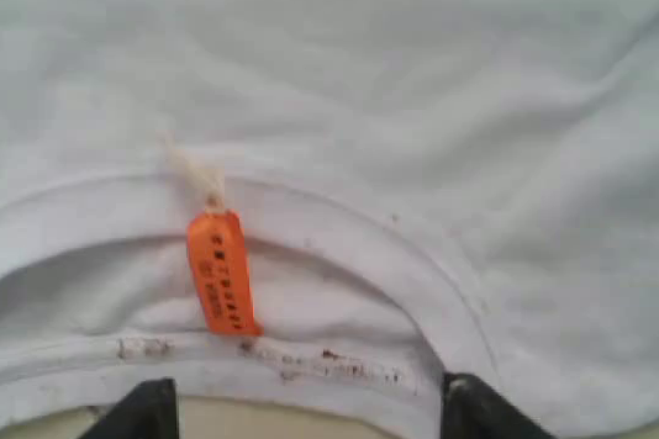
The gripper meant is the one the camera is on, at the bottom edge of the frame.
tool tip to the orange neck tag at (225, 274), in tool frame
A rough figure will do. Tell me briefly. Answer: Should be 2 cm left, 1 cm up and 6 cm forward.
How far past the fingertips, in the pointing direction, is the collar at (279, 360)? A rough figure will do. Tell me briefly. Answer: Looks like 8 cm.
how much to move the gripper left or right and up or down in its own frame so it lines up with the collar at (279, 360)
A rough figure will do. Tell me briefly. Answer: It's 1 cm left and 3 cm down.
